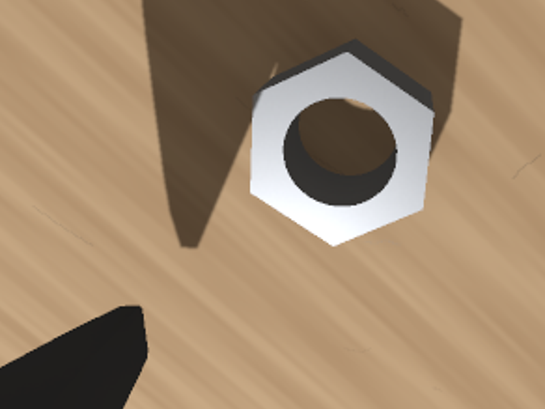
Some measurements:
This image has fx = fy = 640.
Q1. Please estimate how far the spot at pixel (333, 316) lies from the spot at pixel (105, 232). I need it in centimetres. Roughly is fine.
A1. ~5 centimetres

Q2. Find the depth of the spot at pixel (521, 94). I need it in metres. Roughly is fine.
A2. ~0.12 metres

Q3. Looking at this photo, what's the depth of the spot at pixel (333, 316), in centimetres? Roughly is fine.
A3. ~15 centimetres

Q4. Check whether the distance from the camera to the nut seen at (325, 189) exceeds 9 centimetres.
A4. yes

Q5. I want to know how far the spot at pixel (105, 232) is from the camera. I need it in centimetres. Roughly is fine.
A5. ~15 centimetres

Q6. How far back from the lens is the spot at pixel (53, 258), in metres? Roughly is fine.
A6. ~0.16 metres

